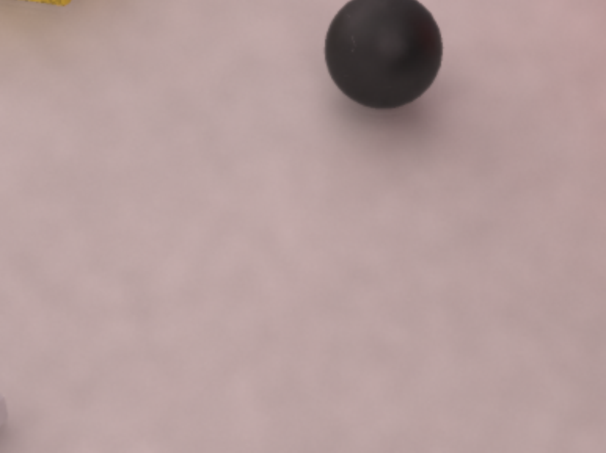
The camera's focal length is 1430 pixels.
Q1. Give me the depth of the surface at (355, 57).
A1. 18.3 in or so.

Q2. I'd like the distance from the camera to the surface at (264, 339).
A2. Its depth is about 16.7 in.

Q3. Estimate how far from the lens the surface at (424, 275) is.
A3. About 17.4 in from the camera.

